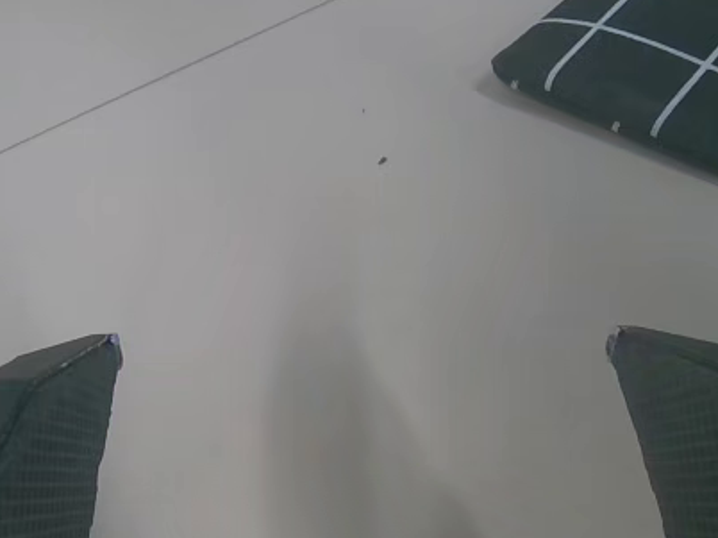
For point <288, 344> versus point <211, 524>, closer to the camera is point <211, 524>.
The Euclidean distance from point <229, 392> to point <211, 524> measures 30 mm.
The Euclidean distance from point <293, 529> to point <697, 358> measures 76 mm.
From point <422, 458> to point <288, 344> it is 40 mm.
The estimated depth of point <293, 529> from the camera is 125 mm.
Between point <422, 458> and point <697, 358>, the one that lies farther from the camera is point <422, 458>.
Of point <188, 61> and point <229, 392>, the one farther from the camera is point <188, 61>.
